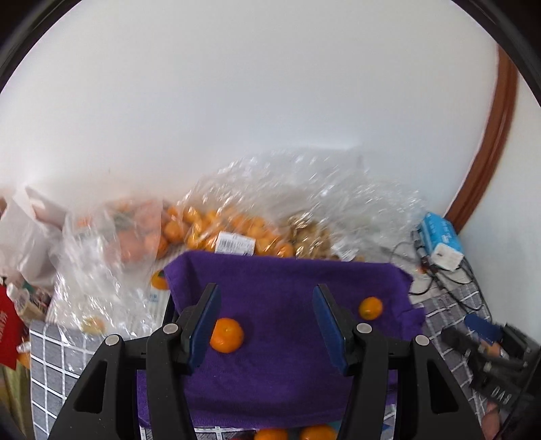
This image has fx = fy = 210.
range to the purple towel seen at 288,291 ... 0.279 m
distance from camera to the point at 281,251 ... 0.311 m
the point at 444,262 range from camera ... 0.345 m
the point at 165,93 range from camera ... 0.224 m
distance camera to the point at 263,191 ... 0.316 m
the point at 255,281 z-depth ... 0.277 m
the point at 180,65 camera depth ... 0.198 m
the point at 281,251 distance from the purple towel seen at 288,291 ... 0.063 m
